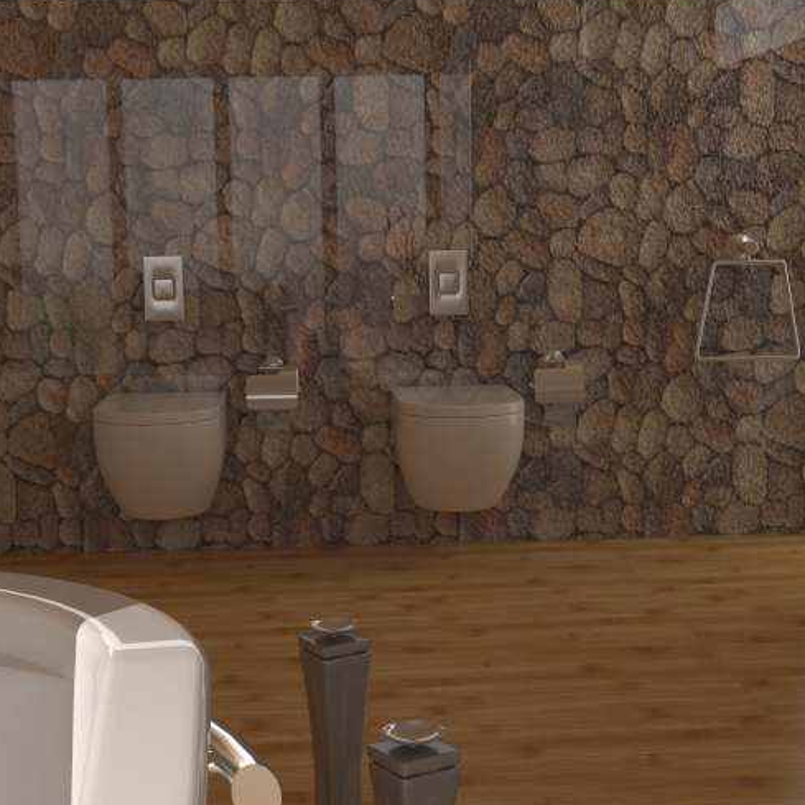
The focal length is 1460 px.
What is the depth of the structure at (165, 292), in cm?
450.5
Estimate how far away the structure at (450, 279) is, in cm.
453.8
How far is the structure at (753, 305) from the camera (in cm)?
452.3
